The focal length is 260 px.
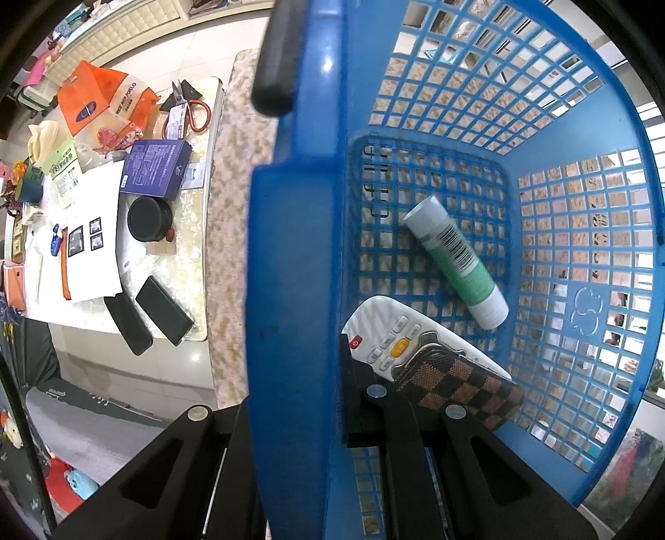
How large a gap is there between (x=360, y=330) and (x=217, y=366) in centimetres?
10.4

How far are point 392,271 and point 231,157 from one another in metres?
0.135

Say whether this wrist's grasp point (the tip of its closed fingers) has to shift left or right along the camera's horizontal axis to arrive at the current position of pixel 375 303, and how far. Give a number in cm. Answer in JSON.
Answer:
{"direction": "right", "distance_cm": 3.0}

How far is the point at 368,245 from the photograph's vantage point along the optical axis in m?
0.166

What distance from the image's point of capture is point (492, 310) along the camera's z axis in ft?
0.522

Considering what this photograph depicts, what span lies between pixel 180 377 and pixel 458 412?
1201 millimetres

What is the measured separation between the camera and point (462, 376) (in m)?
0.141

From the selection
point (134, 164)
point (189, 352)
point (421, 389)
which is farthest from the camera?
point (189, 352)

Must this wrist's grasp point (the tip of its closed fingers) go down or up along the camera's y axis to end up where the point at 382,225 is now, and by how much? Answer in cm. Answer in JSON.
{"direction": "up", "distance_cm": 6.9}

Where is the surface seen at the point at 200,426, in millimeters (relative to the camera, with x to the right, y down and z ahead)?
(-39, 46, 61)

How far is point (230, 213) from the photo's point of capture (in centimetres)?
15.5

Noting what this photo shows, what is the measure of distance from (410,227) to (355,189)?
4.4cm

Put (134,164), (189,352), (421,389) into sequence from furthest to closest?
(189,352) → (134,164) → (421,389)

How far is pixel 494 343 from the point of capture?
0.178 metres

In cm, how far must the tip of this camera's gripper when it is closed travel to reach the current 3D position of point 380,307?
4.6

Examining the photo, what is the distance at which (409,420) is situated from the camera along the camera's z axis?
6.8 centimetres

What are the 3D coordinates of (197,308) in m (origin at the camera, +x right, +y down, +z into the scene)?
(-0.256, 0.061, 0.449)

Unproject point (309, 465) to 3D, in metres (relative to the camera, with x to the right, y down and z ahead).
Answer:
(-0.004, 0.040, 0.044)

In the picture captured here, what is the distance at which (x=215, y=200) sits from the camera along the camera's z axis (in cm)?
15.4

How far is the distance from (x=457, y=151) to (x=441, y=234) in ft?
0.256

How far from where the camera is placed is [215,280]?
157mm

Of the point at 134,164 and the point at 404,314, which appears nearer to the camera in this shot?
the point at 404,314

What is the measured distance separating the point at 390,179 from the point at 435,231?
47 millimetres

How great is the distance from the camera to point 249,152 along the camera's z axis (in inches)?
6.04

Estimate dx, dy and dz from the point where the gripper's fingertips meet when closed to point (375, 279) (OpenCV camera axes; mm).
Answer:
(31, -33, 37)

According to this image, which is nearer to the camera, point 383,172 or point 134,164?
point 383,172
